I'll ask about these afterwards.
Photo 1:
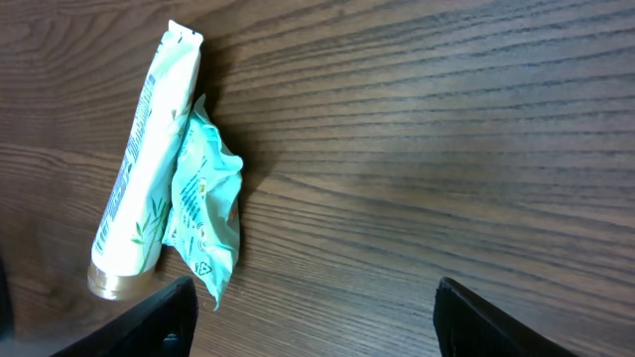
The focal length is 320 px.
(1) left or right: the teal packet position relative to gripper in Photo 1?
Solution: Left.
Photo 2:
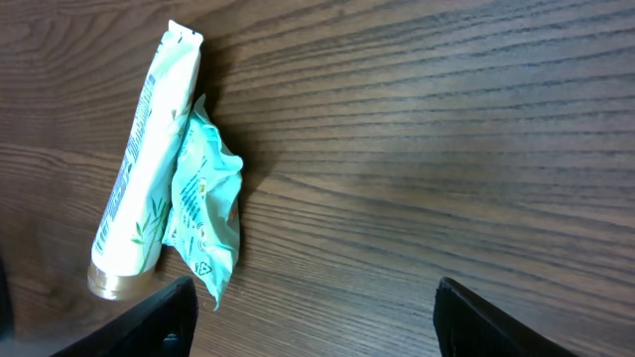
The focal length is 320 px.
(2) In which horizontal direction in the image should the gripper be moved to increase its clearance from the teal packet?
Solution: Right.
